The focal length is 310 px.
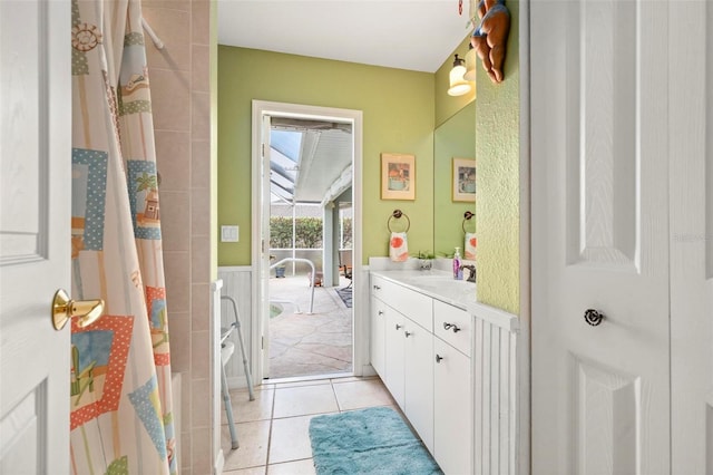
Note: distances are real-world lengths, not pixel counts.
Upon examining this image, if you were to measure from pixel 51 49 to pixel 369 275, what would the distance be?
7.42 feet

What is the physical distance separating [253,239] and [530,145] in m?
2.01

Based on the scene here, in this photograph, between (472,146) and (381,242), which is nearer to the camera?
(472,146)

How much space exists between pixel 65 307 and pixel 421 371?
1525 mm

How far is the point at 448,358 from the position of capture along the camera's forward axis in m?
1.37

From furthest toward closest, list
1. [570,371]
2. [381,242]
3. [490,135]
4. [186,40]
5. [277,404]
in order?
1. [381,242]
2. [277,404]
3. [186,40]
4. [490,135]
5. [570,371]

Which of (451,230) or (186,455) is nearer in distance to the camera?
(186,455)

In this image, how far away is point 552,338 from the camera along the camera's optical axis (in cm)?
81

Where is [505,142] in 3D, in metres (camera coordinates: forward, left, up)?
(0.94, -0.45, 0.29)

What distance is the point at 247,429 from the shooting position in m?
1.89

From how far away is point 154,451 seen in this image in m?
0.91

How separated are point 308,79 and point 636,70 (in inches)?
90.6

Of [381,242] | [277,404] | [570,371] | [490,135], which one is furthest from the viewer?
[381,242]

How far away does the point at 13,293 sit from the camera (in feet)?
1.37

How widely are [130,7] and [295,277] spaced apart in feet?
30.0

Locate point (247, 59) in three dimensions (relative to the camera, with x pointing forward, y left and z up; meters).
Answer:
(2.40, 0.83, 1.36)

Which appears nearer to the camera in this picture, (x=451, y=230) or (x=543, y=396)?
(x=543, y=396)

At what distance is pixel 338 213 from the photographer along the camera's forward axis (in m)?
8.70

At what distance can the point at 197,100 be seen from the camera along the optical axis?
1353 mm

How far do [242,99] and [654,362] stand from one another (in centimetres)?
264

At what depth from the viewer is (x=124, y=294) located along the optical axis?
89cm

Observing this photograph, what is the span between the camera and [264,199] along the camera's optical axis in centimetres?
250

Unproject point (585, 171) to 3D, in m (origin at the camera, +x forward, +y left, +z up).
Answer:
(0.72, -0.52, 0.15)
